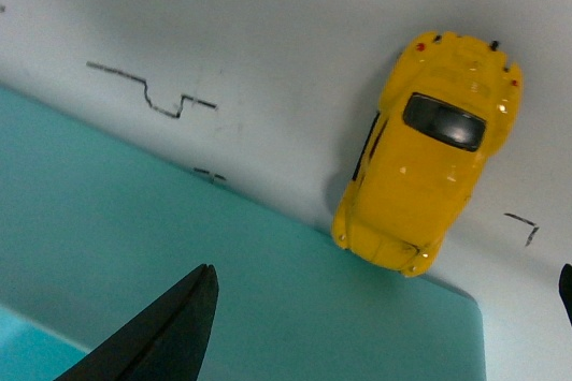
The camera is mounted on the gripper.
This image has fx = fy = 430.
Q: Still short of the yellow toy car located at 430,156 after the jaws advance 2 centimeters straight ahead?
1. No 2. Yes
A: 2
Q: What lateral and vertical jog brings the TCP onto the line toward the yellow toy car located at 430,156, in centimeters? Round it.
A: right: 2 centimeters, up: 1 centimeter
